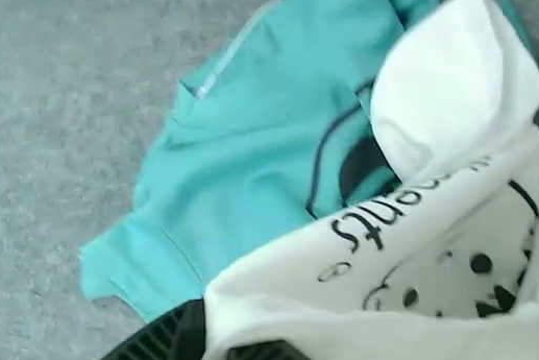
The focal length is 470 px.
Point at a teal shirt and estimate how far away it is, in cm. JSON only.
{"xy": [264, 148], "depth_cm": 24.7}
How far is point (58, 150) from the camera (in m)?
0.34
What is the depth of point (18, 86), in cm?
35.3
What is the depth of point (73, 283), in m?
0.32
